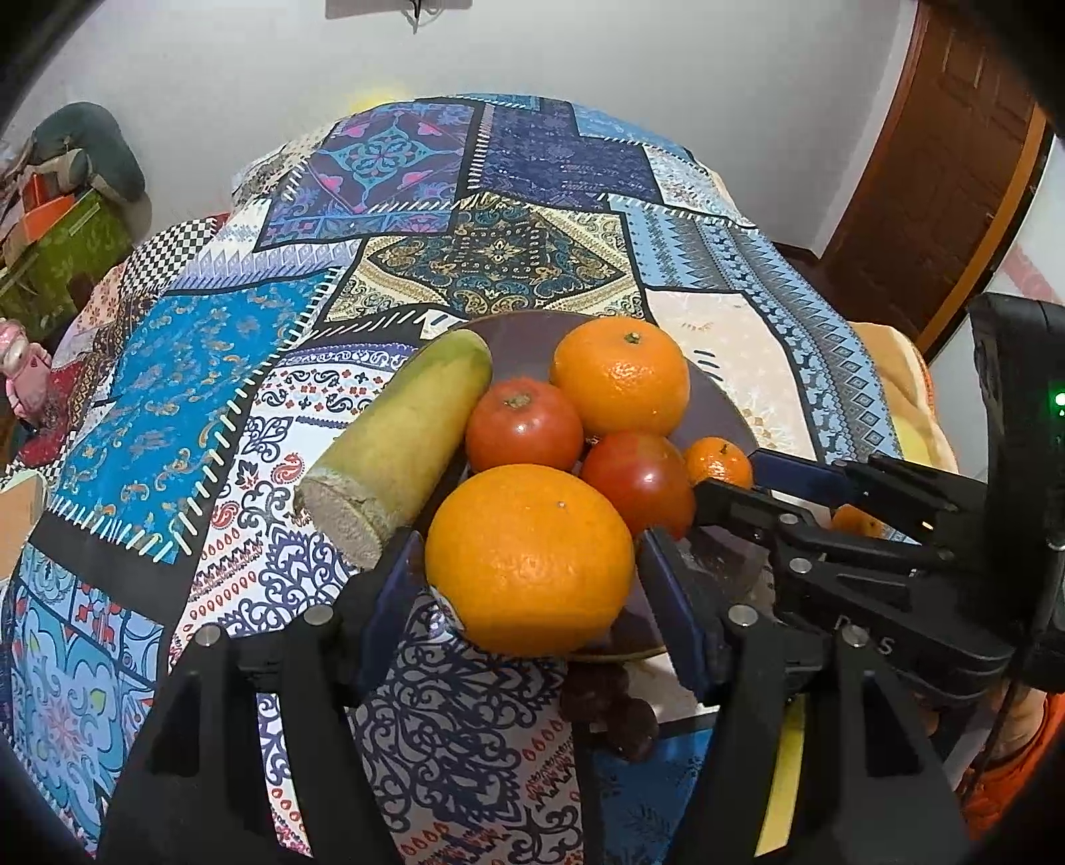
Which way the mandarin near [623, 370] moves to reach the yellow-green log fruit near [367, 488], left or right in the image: left.
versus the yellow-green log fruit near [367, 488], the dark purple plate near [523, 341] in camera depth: farther
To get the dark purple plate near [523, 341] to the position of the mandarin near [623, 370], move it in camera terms 0.04 meters right, 0.03 meters down and 0.06 meters back.
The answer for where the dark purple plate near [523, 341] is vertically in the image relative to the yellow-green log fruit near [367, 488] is up.
